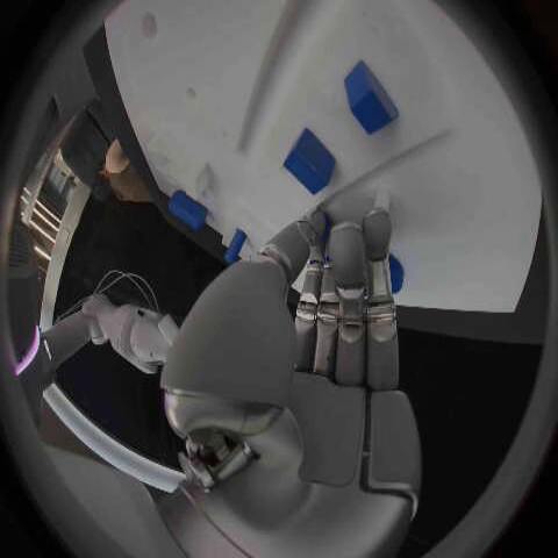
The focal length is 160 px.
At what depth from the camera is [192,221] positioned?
0.689 feet

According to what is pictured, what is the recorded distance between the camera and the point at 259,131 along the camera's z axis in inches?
3.16

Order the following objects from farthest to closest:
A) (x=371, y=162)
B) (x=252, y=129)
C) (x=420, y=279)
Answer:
(x=420, y=279) > (x=252, y=129) > (x=371, y=162)

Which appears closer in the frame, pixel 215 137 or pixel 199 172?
pixel 215 137

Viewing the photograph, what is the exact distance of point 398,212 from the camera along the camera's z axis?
7.9 cm

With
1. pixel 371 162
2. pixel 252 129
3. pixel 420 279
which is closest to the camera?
pixel 371 162

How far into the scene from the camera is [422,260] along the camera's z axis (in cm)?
9.3

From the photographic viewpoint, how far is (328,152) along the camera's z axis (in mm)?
66

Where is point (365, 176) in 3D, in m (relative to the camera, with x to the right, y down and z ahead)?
(0.048, -0.047, 0.074)

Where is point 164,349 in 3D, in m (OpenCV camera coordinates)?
(-0.220, 0.106, 0.238)

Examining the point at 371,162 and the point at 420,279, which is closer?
the point at 371,162

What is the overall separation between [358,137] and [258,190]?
0.302 feet

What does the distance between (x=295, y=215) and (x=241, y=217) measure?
0.08 metres

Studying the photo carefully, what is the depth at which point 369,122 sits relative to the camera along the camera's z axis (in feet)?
0.12

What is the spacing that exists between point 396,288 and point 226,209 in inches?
7.99

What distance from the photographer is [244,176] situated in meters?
0.12

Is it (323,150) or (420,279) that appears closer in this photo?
(323,150)

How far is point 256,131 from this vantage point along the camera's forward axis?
81 mm

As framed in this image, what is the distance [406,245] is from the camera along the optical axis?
9.4 cm

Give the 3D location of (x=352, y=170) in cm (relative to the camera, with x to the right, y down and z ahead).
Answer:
(3.6, -4.5, 6.8)

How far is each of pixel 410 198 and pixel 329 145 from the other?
5.3cm

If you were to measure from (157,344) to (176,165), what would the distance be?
0.25m
